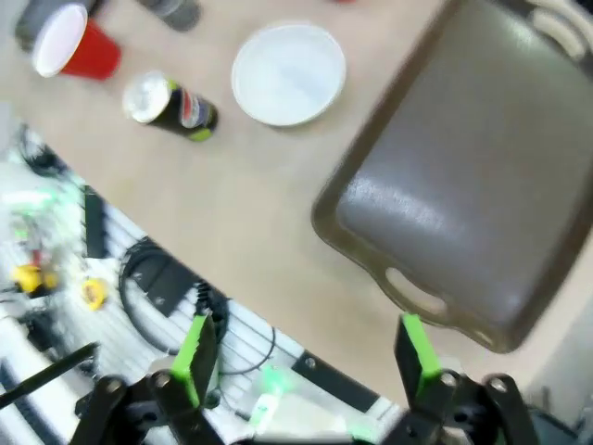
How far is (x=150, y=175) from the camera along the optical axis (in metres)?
0.403

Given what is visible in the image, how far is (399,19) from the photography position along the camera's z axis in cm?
32.9

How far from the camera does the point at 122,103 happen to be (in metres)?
0.406

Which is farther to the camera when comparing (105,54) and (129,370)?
(129,370)

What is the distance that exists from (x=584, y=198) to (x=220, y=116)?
45.7 centimetres

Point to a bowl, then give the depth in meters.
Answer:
(288, 73), 0.358 meters

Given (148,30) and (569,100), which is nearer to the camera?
(569,100)

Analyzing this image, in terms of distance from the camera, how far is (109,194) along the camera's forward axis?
0.419 metres

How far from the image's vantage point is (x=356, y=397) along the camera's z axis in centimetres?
50.6

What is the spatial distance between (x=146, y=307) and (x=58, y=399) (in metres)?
0.407

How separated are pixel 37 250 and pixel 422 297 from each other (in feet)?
2.563

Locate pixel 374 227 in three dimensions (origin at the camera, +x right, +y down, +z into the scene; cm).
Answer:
(8.3, -0.2, 35.2)

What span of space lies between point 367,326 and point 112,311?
1.711 feet

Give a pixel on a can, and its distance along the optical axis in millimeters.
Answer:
[169,104], 275 millimeters

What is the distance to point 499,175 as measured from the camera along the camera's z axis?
12.58 inches

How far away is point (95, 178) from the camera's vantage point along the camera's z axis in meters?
0.422

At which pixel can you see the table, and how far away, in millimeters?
[219,215], 387 millimeters

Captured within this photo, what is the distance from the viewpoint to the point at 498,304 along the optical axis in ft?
1.082

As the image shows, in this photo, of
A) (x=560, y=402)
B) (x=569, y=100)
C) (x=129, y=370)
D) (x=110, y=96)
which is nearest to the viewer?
(x=569, y=100)

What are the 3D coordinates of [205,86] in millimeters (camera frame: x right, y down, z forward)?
(-114, -177, 380)
